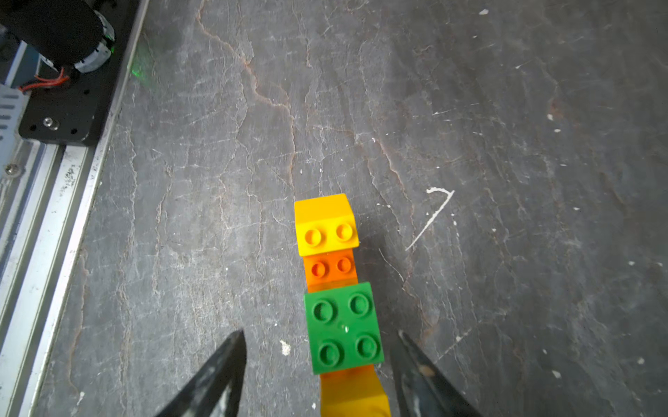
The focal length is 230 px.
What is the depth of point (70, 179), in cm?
21.8
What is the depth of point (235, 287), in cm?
19.8
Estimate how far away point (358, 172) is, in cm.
21.8
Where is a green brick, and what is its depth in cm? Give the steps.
Location: (342, 322)
Edge pixels: (308, 334), (377, 321)
Size in the image = sqrt((377 - 308)^2 + (334 - 321)^2) = 70 px
Physical size: about 3.1 cm
Depth = focal length * physical size / size in the image = 230 * 3.1 / 70 = 10.2 cm
